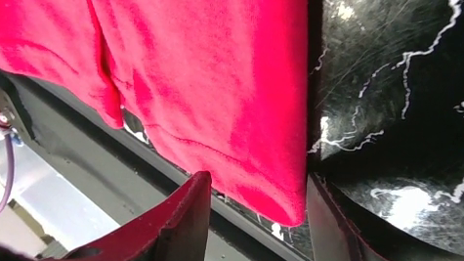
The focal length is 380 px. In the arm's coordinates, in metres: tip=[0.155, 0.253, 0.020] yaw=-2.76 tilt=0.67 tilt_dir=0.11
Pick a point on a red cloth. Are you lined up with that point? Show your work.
Red cloth: pixel (157, 3)
Going straight down, the gripper lands at: (265, 171)
Error right in the image ≈ -0.050 m
Error up in the image ≈ 0.057 m
Image right, in the arm's axes = (cos(yaw), sin(yaw)) = (cos(-2.76), sin(-2.76)) = (-0.928, -0.372)
Image up, in the arm's axes = (-sin(yaw), cos(yaw)) = (0.372, -0.928)
Move = error right * image right + error up * image up = -0.050 * (-0.928, -0.372) + 0.057 * (0.372, -0.928) = (0.068, -0.034) m
Goal = tip + move = (0.155, 0.253) + (0.068, -0.034) = (0.223, 0.219) m
Length of the move = sqrt(0.068^2 + (-0.034)^2) = 0.076 m
Lined up (within 0.02 m)? 0.076 >= 0.02, so no
